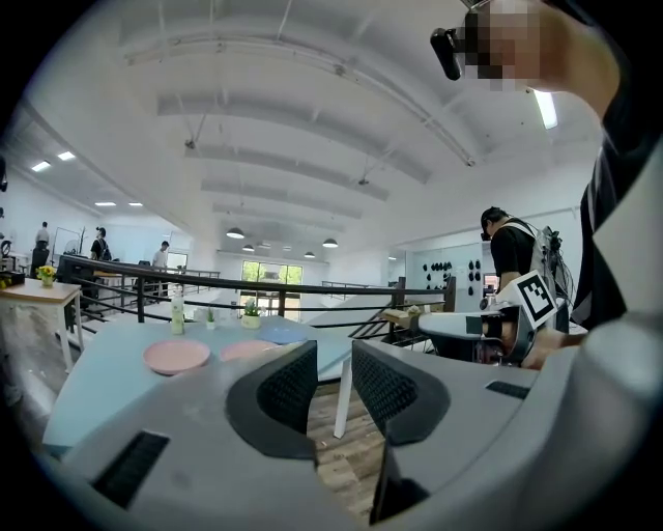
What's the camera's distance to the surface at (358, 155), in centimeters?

295

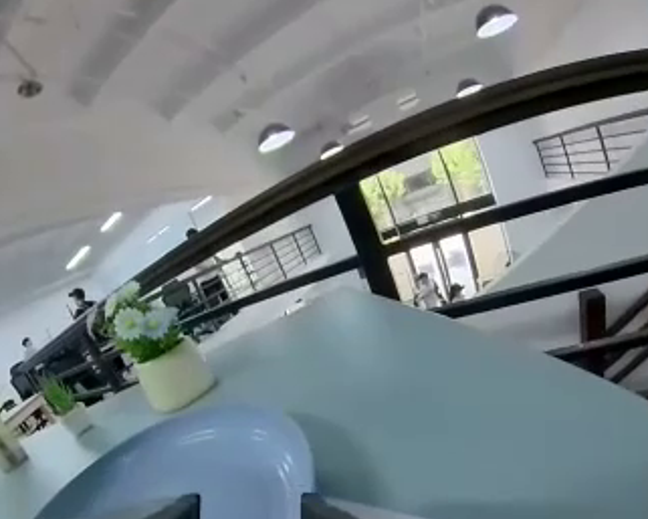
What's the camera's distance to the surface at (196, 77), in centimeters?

406

